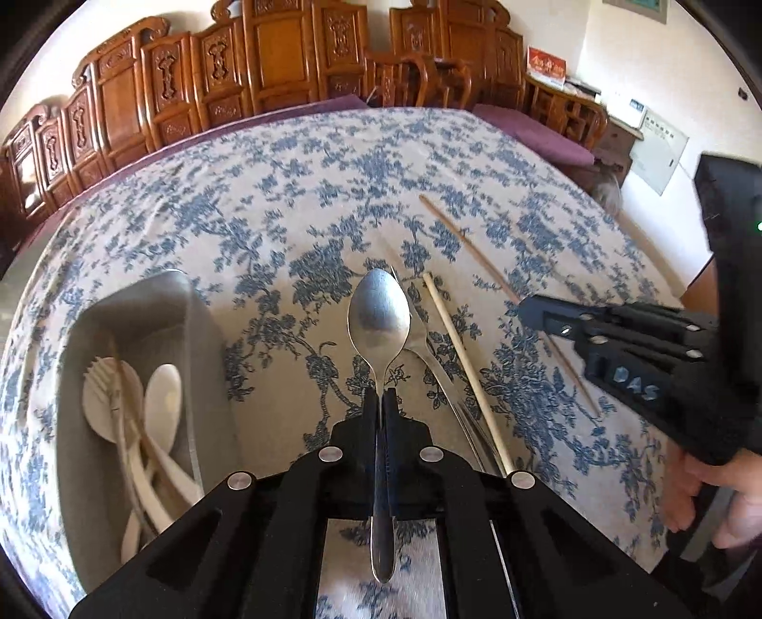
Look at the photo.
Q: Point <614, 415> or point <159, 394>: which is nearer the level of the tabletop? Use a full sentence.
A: The one that's lower is point <614, 415>.
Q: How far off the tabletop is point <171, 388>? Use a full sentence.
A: Measured up from the tabletop, point <171, 388> is at 0.022 metres.
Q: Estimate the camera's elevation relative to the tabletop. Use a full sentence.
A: The lens's height over the tabletop is 0.166 metres.
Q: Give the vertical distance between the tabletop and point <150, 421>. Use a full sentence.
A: Measured up from the tabletop, point <150, 421> is at 0.016 metres.
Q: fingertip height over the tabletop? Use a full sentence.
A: The tool tip's height over the tabletop is 0.038 metres.
